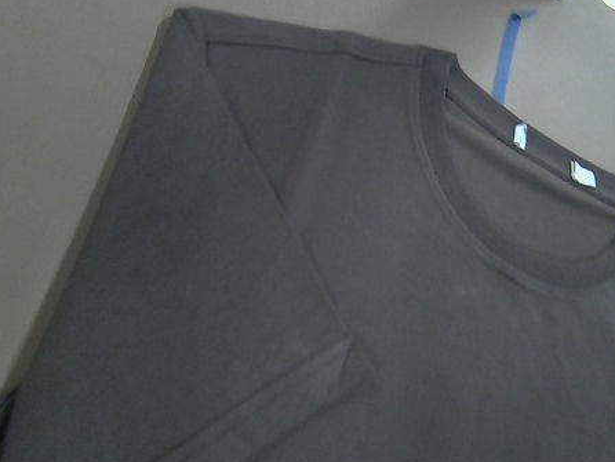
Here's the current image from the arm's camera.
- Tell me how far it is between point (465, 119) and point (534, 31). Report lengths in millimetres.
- About 99mm apart.
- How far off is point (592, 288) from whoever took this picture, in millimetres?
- It's roughly 394mm from the lens.
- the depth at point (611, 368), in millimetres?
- Its depth is about 385mm.
